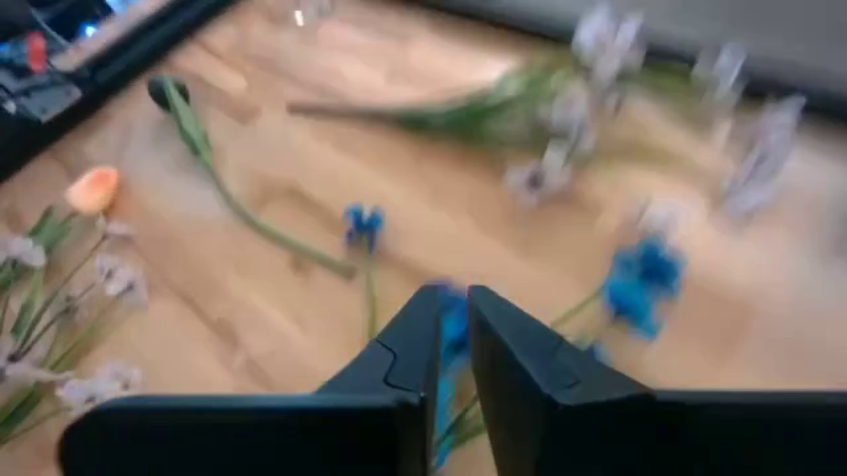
| estimated depth of the peach tulip | 15 inches |
| the peach tulip sideways correction | left 12 inches |
